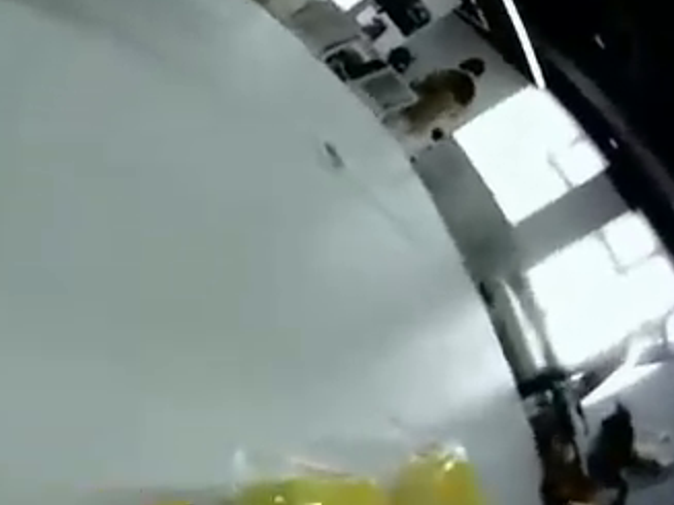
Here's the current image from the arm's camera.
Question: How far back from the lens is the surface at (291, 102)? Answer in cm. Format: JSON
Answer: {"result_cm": 55.9}

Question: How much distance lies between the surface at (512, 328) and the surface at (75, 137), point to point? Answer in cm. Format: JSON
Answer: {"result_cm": 236.4}

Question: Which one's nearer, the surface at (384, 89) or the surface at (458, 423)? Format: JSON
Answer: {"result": "surface at (458, 423)"}

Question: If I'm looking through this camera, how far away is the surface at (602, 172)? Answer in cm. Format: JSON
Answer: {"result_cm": 441.4}

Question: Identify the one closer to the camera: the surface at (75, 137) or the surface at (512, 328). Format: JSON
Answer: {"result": "surface at (75, 137)"}

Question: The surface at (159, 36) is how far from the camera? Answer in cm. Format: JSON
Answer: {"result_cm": 34.3}

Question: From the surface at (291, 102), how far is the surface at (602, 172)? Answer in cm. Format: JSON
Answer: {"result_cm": 508.8}

